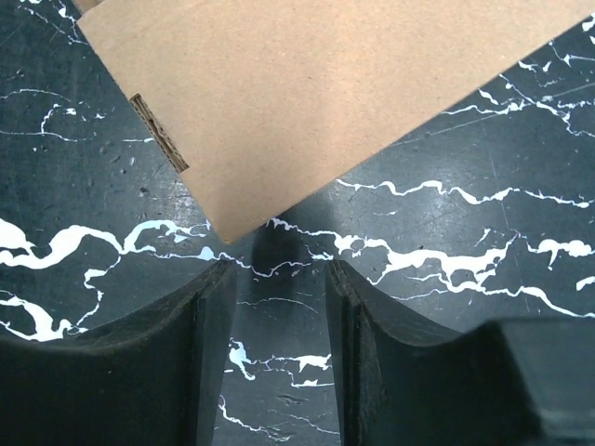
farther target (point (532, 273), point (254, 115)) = point (532, 273)
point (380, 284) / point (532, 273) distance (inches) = 3.2
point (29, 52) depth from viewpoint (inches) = 6.6
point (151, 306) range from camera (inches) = 3.7
